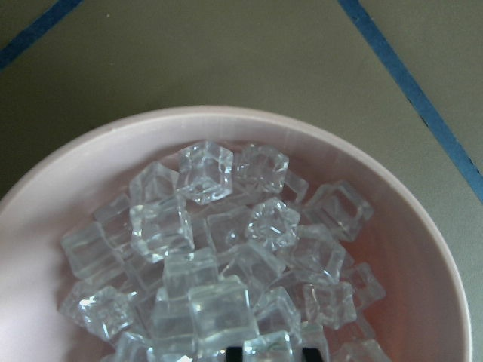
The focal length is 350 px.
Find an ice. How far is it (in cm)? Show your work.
Position in the image: (205, 161)
Opposite edges: (204, 204), (205, 141)
Size in pixels = sqrt((205 - 204)**2 + (204 - 141)**2) = 63 px
Actual size ~ 3.1 cm
Distance = focal length * actual size / size in pixels = 350 * 3.1 / 63 = 17.2 cm
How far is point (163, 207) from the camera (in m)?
0.166
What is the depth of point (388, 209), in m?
0.145
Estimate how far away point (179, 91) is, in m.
0.218
